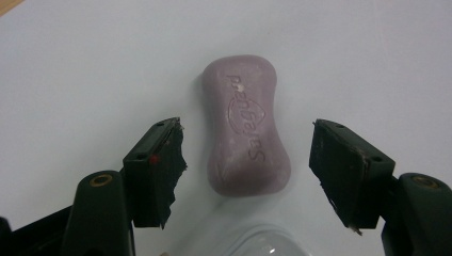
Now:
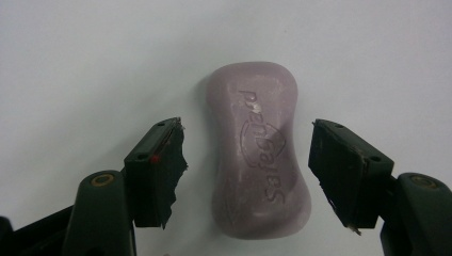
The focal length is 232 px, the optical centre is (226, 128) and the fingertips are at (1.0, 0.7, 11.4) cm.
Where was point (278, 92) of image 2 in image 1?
[258, 75]
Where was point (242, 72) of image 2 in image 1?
[229, 61]
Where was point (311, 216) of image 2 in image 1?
[291, 176]
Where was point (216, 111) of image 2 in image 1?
[209, 93]
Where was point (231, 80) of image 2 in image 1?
[220, 68]
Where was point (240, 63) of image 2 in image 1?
[229, 56]
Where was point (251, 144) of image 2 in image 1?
[237, 115]
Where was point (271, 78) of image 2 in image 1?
[252, 65]
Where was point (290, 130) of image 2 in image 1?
[270, 106]
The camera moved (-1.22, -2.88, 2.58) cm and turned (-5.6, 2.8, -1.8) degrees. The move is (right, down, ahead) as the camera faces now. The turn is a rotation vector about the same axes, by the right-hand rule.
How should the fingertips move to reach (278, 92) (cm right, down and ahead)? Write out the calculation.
In image 1: (258, 75)
Lens distortion: small
Without the rotation = (258, 75) rotated by (5.6, -2.8, 1.8) degrees = (249, 52)
Parallax in y = 52 - 92 = -40 px
Pixels from centre = 52 - 128 = -76 px
Depth = (focal length * move down - pixels from centre * move ahead) / parallax = (232 * (-2.88) - (-76) * 2.58) / (-40) = (-668.16 - (-196.08)) / (-40) = -472.08 / (-40) = 11.8 cm
Right of the camera = (x - centre x) * depth / focal length = (278 - 226) * 11.8 / 232 = 2.6 cm
Down from the camera = (y - centre y) * depth / focal length = (92 - 128) * 11.8 / 232 = -1.8 cm
Offset = (right, down, depth) - fingertips = (2.6, -1.8, 11.8) - (1.0, 0.7, 11.4) = (1.6, -2.5, 0.4) cm
Between the fingers? no
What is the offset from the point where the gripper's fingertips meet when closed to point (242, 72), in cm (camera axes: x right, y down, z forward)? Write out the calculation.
In image 1: (229, 61)
Lens distortion: small
Without the rotation = (229, 61) rotated by (5.6, -2.8, 1.8) degrees = (220, 36)
Parallax in y = 36 - 72 = -36 px
Pixels from centre = 36 - 128 = -92 px
Depth = (focal length * move down - pixels from centre * move ahead) / parallax = (232 * (-2.88) - (-92) * 2.58) / (-36) = (-668.16 - (-237.36)) / (-36) = -430.8 / (-36) = 12.0 cm
Right of the camera = (x - centre x) * depth / focal length = (242 - 226) * 12.0 / 232 = 0.8 cm
Down from the camera = (y - centre y) * depth / focal length = (72 - 128) * 12.0 / 232 = -2.9 cm
Offset = (right, down, depth) - fingertips = (0.8, -2.9, 12.0) - (1.0, 0.7, 11.4) = (-0.2, -3.6, 0.6) cm
Between the fingers? no
